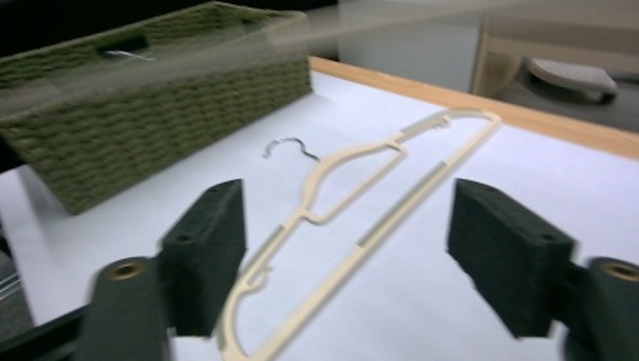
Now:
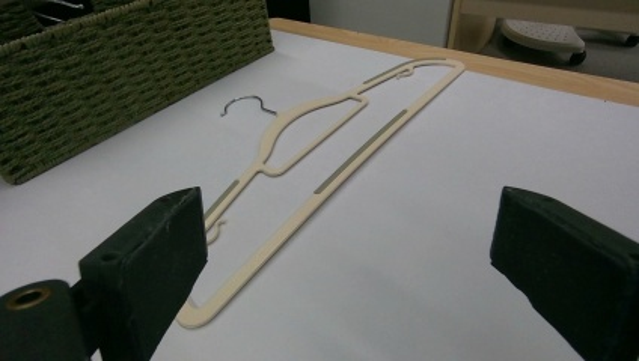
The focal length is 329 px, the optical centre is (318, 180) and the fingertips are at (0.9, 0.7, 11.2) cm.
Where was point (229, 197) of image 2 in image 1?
[274, 243]
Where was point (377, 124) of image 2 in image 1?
[417, 175]
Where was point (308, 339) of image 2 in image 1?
out of view
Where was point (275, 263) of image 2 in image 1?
[321, 316]
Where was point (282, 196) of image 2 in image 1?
[326, 245]
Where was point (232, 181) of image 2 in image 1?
[277, 225]
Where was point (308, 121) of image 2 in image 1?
[349, 168]
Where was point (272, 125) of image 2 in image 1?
[314, 170]
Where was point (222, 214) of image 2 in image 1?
[268, 260]
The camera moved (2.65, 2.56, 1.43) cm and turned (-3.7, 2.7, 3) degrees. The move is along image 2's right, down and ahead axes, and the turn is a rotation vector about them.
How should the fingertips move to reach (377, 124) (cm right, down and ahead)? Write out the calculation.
In image 1: (417, 175)
Lens distortion: small
Corrected for the turn = (417, 175) rotated by (3.7, -2.7, -3) degrees = (400, 149)
Parallax in y = 149 - 124 = 25 px
Pixels from centre = 149 - 180 = -31 px
Depth = (focal length * move down - pixels from centre * move ahead) / parallax = (329 * 2.56 - (-31) * 1.43) / 25 = (842.24 - (-44.33)) / 25 = 886.57 / 25 = 35.5 cm
Right of the camera = (x - centre x) * depth / focal length = (377 - 318) * 35.5 / 329 = 6.4 cm
Down from the camera = (y - centre y) * depth / focal length = (124 - 180) * 35.5 / 329 = -6.0 cm
From the fingertips = (right, down, depth) - fingertips = (6.4, -6.0, 35.5) - (0.9, 0.7, 11.2) = (5.5, -6.7, 24.3) cm
Between the fingers? no
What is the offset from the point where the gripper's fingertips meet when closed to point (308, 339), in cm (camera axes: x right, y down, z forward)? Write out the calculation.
In image 1: out of view, so can't triangulate
Estimated depth: about 19.5 cm
Right of the camera = (x - centre x) * depth / focal length = (308 - 318) * 19.5 / 329 = -0.6 cm
Down from the camera = (y - centre y) * depth / focal length = (339 - 180) * 19.5 / 329 = 9.4 cm
From the fingertips = (right, down, depth) - fingertips = (-0.6, 9.4, 19.5) - (0.9, 0.7, 11.2) = (-1.5, 8.7, 8.3) cm
Between the fingers? no
